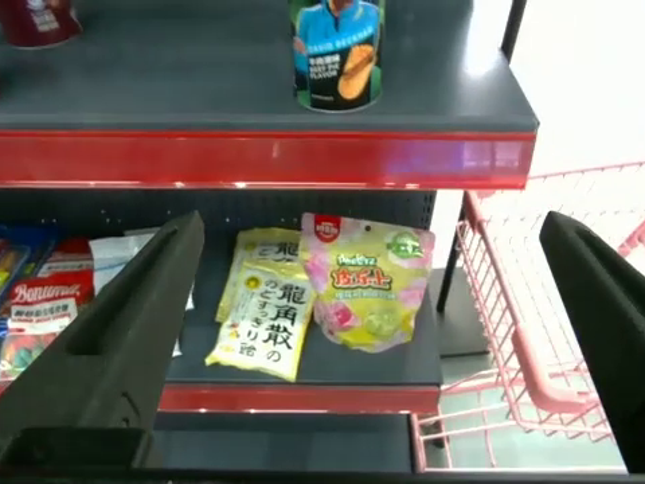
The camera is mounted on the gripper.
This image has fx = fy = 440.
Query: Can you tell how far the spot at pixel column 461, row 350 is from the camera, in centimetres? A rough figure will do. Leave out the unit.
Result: 118
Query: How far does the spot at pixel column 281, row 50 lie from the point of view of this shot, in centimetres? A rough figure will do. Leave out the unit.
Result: 39
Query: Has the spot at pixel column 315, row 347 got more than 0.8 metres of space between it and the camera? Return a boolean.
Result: false
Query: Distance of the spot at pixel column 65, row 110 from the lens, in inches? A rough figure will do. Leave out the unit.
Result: 13
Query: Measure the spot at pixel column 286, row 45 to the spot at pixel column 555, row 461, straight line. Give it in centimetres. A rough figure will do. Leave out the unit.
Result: 106
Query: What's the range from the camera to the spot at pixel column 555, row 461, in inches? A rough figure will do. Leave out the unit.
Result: 39
